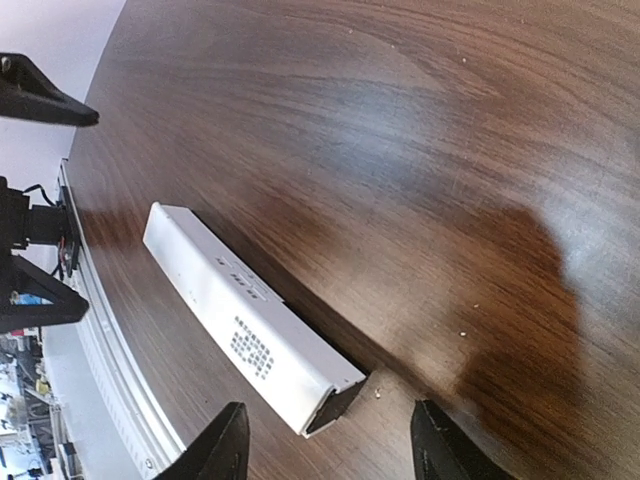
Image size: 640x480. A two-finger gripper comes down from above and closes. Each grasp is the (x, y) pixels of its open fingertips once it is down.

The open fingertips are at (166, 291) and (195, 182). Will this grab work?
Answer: No

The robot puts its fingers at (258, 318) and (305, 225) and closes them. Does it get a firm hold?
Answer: No

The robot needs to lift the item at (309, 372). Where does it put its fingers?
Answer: [[206, 335], [242, 208]]

